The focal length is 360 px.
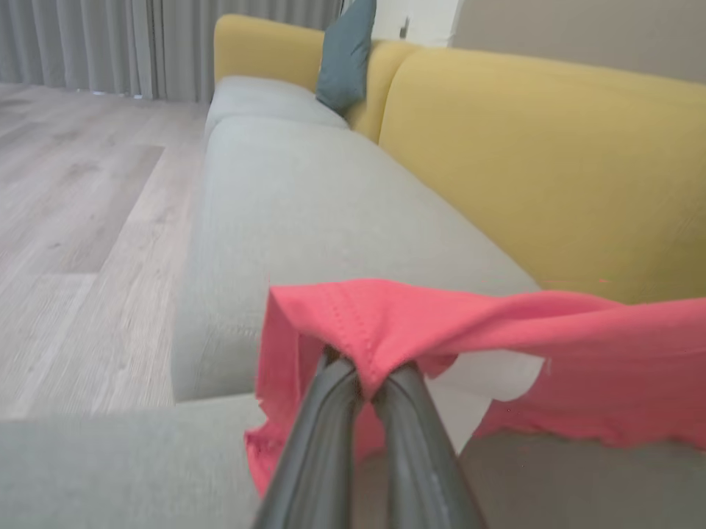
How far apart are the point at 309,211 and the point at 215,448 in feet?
1.422

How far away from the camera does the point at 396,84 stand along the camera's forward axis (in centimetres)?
128.6

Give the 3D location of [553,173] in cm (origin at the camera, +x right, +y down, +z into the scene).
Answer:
(35.7, -16.4, 63.1)

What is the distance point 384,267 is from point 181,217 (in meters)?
1.056

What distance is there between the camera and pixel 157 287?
0.959m

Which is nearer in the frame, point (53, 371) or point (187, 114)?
point (53, 371)

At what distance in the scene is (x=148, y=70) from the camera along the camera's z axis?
286.0 centimetres

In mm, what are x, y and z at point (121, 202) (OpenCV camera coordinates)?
(-846, -228, 1330)

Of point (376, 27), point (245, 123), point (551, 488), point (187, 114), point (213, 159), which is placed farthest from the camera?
point (187, 114)

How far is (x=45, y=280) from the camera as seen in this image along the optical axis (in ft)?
2.952

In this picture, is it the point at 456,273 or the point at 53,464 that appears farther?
the point at 456,273

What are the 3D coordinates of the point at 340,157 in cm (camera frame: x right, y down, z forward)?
(-3.3, -27.9, 94.9)

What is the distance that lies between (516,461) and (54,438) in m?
0.339

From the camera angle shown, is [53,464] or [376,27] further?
[376,27]

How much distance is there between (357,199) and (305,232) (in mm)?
177

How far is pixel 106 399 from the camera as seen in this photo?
0.650 metres

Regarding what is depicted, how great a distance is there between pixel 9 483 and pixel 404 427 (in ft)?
0.915

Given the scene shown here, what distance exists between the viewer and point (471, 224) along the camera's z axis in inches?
30.39

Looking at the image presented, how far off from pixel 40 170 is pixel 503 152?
5.661 feet

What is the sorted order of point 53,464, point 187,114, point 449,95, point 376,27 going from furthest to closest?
point 187,114 → point 376,27 → point 449,95 → point 53,464

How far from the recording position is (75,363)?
0.706 meters

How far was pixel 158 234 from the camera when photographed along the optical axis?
3.898 feet

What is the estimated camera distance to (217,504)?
21.0 cm
